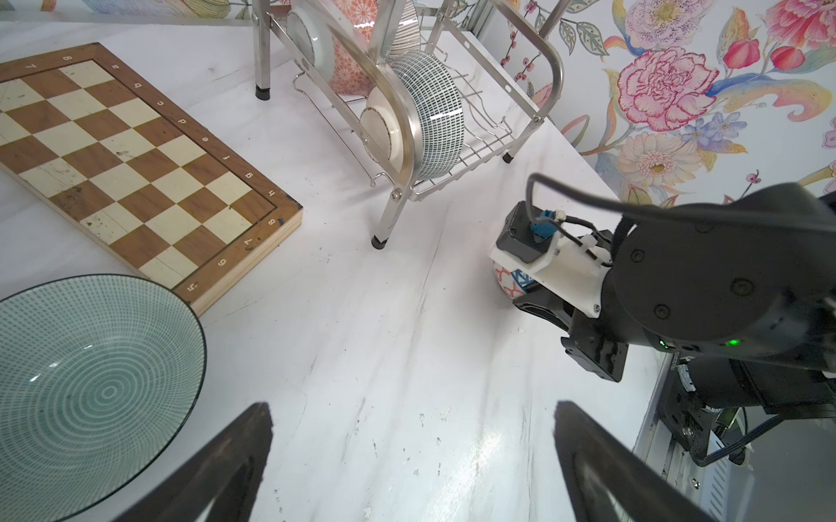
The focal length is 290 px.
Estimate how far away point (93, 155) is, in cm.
22.8
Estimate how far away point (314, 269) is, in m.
0.289
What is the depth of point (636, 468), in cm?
6.6
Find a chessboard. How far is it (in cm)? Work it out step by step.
Position in the image: (102, 147)
Edge pixels: (81, 229), (178, 107)
Span in pixels = √((178 − 81)² + (229 − 107)²) = 156 px
Real span ≈ 13.0 cm
Depth = focal length × real span ÷ span in pixels = 290 × 13.0 ÷ 156 = 24.2 cm
